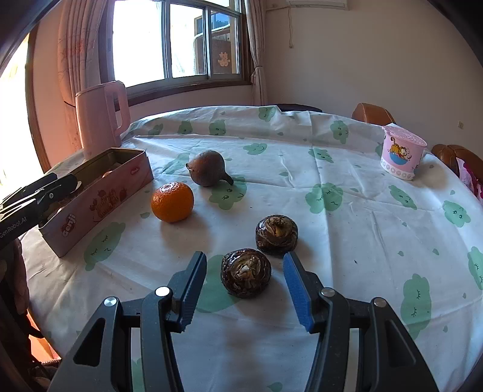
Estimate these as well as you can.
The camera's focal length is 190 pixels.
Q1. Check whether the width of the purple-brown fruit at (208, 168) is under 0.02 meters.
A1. No

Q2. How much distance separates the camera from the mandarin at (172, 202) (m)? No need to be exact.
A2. 0.17 meters

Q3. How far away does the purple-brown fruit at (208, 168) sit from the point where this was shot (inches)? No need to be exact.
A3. 8 inches

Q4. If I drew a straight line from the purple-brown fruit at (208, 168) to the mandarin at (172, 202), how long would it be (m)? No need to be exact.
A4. 0.07 meters

